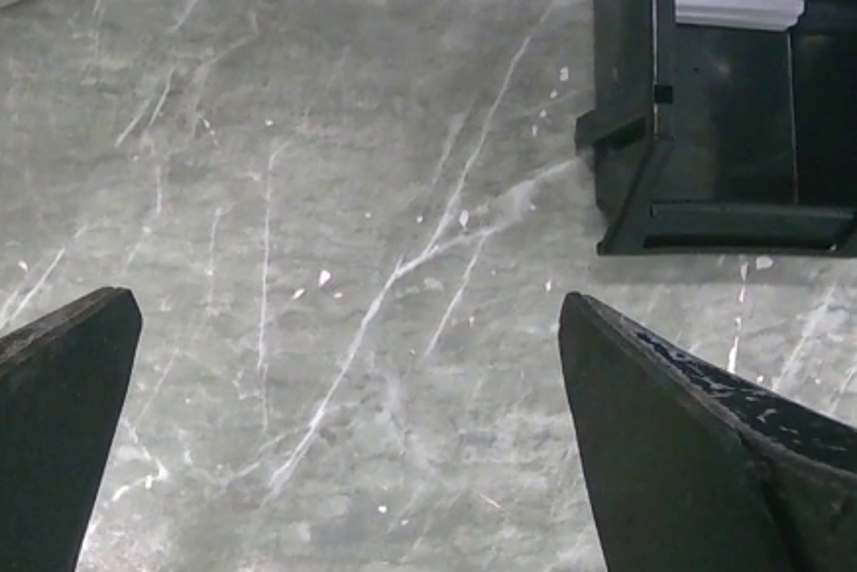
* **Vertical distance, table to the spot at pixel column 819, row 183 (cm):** 1.9
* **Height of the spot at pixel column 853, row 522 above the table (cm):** 27.8
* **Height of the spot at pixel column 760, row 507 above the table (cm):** 26.3
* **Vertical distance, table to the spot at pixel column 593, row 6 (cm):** 0.0
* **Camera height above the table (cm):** 33.8
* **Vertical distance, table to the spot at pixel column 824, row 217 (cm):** 4.5
